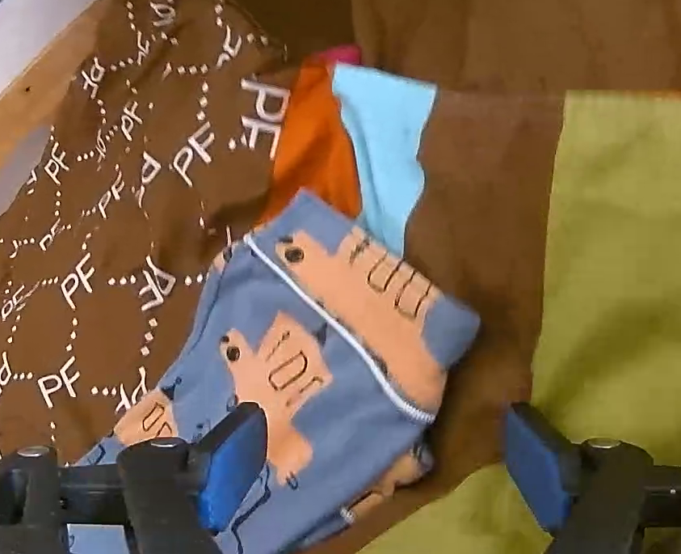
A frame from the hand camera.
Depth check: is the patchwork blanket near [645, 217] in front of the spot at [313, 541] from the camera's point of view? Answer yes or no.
Yes.
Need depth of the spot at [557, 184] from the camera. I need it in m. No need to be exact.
Somewhere near 0.14 m.
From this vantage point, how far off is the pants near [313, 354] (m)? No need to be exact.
The camera is 0.22 m from the pants near [313, 354].
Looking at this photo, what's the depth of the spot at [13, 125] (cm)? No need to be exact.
About 60 cm.
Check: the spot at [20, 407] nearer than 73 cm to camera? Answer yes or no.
Yes.
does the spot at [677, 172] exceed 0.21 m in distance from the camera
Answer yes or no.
No.
